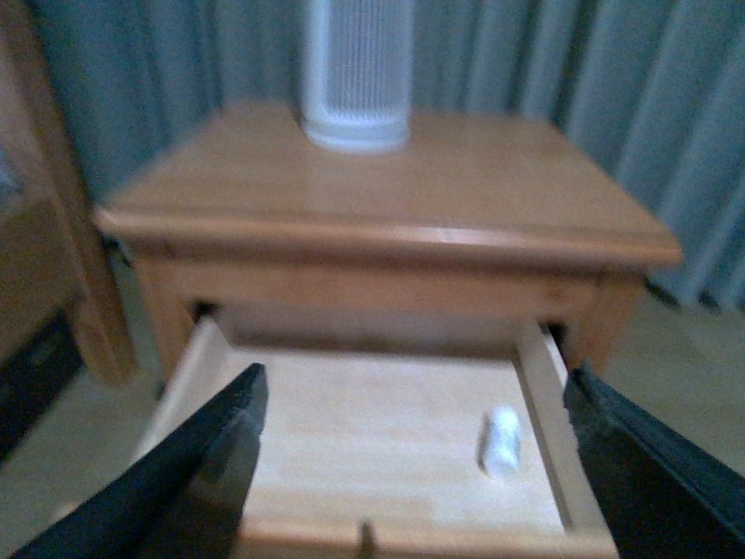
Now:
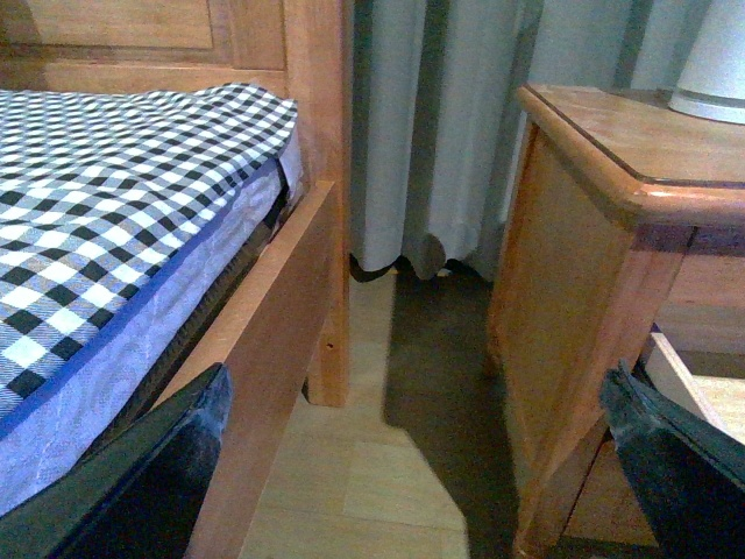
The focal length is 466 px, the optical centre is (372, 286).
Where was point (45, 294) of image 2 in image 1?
out of view
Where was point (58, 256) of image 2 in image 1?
out of view
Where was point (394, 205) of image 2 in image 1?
hidden
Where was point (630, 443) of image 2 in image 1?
on the gripper
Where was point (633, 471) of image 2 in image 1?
on the gripper
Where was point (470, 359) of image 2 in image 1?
hidden
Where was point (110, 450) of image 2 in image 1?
on the gripper
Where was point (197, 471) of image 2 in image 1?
on the gripper
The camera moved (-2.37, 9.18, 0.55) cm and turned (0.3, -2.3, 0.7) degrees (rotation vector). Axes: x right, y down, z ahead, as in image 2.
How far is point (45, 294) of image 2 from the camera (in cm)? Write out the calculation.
Match in image 1: out of view, so can't triangulate
Estimated depth ≈ 18.5 cm
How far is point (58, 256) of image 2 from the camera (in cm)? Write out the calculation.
Match in image 1: out of view, so can't triangulate
Estimated depth ≈ 20.0 cm
